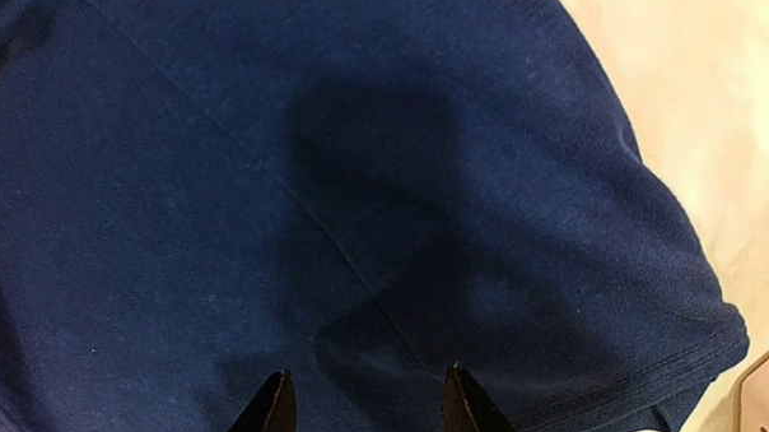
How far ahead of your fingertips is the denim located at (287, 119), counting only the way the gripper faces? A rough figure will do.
About 32 mm.
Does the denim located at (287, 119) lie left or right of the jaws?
Left.
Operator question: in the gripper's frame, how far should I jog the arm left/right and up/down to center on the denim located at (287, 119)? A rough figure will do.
19 mm left and 56 mm up.
